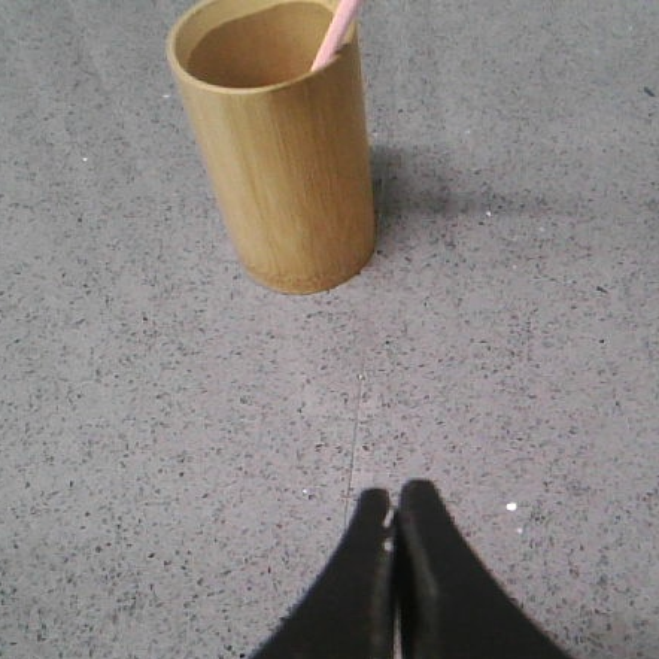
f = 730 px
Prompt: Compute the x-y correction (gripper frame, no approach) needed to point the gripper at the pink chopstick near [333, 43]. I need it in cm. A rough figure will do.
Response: left: 3, then up: 8

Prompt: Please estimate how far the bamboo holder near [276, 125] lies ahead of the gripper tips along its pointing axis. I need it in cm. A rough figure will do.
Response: 22

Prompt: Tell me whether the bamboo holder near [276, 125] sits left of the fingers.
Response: yes

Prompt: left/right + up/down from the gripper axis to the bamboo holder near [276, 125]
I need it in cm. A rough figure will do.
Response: left: 5, then up: 5

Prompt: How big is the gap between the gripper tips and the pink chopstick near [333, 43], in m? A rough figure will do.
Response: 0.24

